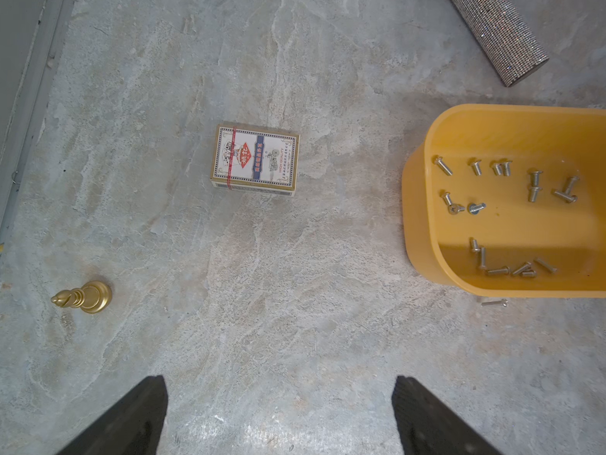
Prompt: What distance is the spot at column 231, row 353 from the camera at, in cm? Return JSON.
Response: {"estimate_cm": 24.4}

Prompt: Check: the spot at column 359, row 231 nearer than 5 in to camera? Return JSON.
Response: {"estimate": false}

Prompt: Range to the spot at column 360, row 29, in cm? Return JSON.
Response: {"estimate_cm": 33.2}

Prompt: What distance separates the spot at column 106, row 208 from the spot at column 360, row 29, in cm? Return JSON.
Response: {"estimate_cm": 35.0}

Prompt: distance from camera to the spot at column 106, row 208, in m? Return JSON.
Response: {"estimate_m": 0.251}

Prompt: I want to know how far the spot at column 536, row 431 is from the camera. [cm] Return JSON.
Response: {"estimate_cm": 27.4}

